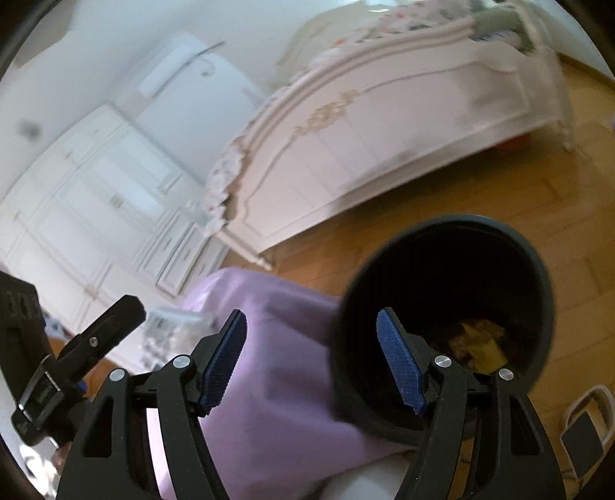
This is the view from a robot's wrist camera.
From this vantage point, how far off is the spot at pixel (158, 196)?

2.14 m.

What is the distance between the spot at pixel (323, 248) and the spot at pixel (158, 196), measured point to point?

2.01 m.

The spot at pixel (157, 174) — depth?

2.17 m.

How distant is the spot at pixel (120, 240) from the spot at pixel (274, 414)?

2.39 m.

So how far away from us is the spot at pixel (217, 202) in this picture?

1.07 m.

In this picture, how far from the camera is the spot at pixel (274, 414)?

0.17 m.

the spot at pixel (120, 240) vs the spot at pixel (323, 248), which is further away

The spot at pixel (120, 240).

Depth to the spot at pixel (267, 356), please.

0.20 m.

